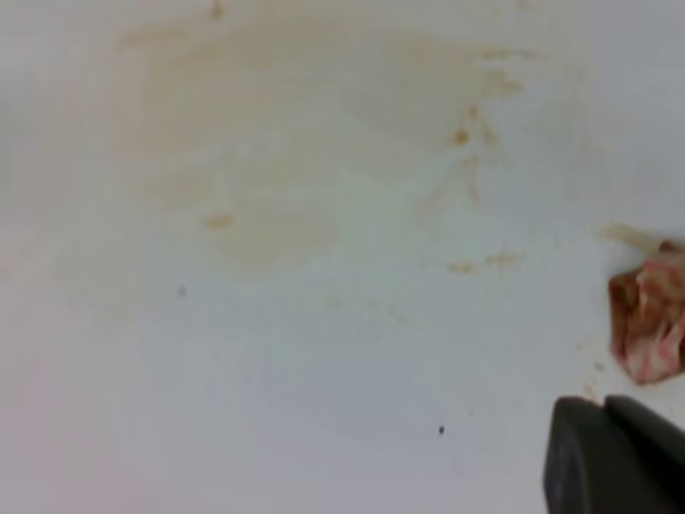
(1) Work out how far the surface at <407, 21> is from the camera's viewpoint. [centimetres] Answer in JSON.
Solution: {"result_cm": 41.1}
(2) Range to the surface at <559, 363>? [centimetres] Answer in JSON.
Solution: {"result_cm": 34.4}
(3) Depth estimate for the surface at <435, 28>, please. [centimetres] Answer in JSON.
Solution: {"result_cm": 40.9}
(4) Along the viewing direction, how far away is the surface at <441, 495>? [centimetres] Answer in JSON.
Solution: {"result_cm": 31.8}
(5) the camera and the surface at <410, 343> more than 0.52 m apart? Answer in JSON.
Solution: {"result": false}
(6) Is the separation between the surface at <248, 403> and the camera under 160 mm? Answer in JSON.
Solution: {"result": false}
